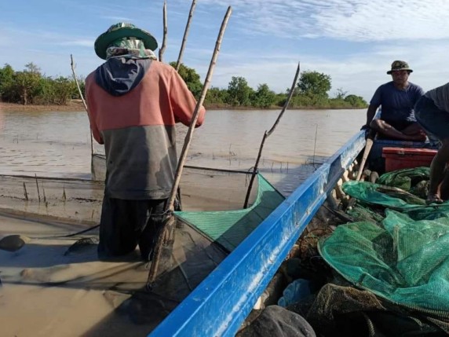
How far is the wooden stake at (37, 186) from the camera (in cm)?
500.2
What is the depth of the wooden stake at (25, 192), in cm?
500.8
